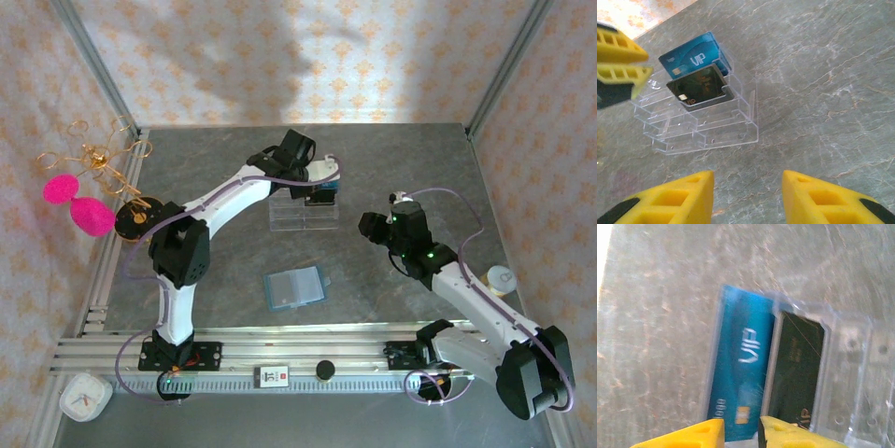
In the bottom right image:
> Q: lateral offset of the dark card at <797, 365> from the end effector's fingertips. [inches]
right: 1.5 inches
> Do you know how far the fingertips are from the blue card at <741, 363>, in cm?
approx. 4.7 centimeters
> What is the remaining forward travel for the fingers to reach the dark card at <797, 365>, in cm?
approx. 5.4 centimeters
